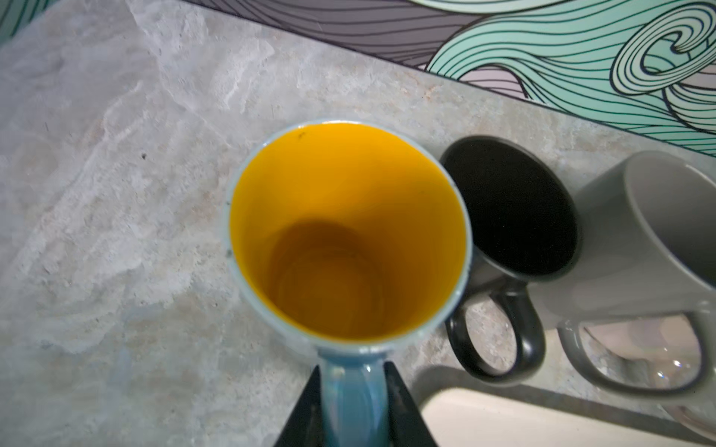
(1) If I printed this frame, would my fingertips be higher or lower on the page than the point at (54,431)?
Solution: Higher.
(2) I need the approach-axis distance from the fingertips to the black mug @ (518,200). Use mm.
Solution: 88 mm.
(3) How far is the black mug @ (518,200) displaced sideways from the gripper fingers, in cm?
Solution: Right by 10.6 cm.
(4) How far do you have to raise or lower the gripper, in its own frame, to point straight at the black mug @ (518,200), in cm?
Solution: Up by 3.0 cm.
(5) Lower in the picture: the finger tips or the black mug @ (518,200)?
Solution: The finger tips.
